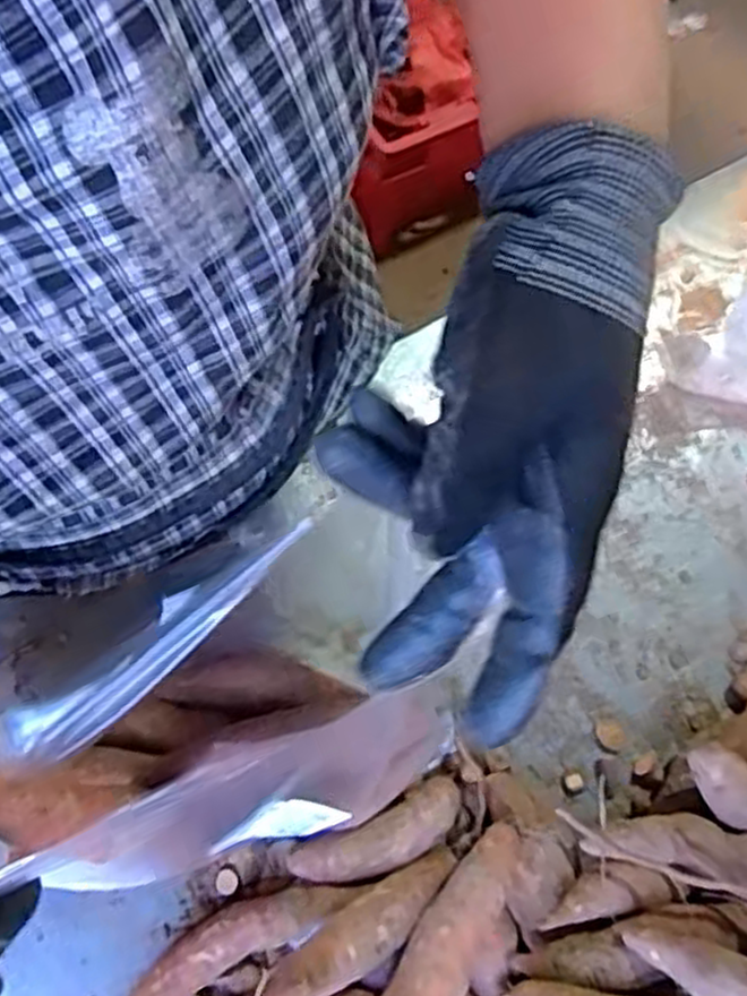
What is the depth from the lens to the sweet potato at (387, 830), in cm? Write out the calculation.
Opposite edges: (289, 875), (460, 789)
Real size across the line of sight ≈ 9.6 cm
Size in pixels = √((460 - 289)² + (875 - 789)²) = 191 px
Focal length ≈ 870 px
Depth = focal length · real size / size in pixels = 870 · 9.6 / 191 = 43.7 cm
